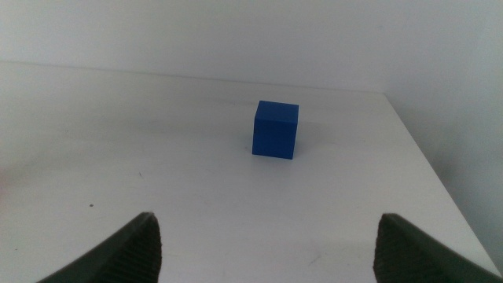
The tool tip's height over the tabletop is 15 centimetres.
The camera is 24 centimetres above the tabletop.
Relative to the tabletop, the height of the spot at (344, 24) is 11 centimetres.
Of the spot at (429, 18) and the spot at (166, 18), the spot at (429, 18) is higher.
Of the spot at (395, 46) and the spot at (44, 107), the spot at (44, 107) is lower.
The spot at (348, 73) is 3 centimetres above the tabletop.
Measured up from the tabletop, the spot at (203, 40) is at 7 centimetres.
